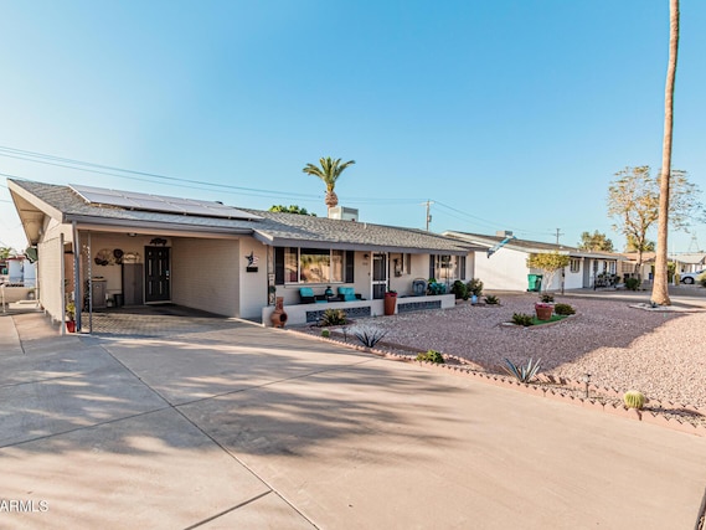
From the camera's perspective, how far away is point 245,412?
158 inches

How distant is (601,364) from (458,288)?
10.8 metres

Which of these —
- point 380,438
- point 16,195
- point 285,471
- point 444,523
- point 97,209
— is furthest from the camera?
point 16,195

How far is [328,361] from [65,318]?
6.56 meters

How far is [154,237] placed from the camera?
13727 millimetres

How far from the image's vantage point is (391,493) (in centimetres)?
260

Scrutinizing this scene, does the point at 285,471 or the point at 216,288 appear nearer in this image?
the point at 285,471

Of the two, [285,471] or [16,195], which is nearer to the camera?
[285,471]

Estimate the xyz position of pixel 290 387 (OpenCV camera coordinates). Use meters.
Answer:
(-0.84, 1.66, 4.86)

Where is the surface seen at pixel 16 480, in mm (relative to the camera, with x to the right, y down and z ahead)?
(-2474, 1591, 2672)

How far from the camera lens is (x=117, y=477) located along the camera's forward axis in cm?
273

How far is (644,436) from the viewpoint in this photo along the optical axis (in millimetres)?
3605

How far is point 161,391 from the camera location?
463cm

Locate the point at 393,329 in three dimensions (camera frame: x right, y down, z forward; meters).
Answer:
(1.19, 1.88, 10.40)

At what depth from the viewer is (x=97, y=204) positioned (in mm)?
9183

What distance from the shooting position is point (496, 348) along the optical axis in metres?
8.52

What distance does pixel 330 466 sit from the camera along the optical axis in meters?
2.97

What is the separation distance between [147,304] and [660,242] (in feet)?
72.6

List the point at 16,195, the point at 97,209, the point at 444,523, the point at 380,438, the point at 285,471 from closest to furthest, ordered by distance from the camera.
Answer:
the point at 444,523 < the point at 285,471 < the point at 380,438 < the point at 97,209 < the point at 16,195

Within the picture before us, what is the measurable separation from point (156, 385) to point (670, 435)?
6035mm

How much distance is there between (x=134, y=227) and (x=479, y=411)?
8413 millimetres

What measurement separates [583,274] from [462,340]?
2593 centimetres

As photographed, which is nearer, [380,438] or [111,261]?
[380,438]
